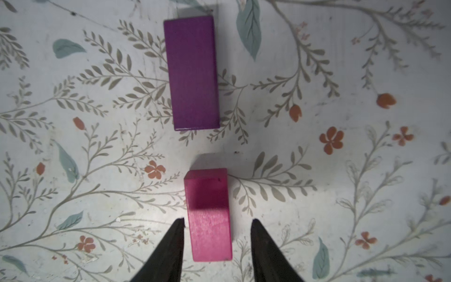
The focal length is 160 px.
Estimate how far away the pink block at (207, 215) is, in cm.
10.9
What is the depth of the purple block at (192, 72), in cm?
9.5
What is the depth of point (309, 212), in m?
0.119
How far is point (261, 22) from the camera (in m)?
0.099
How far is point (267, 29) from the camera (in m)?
0.099
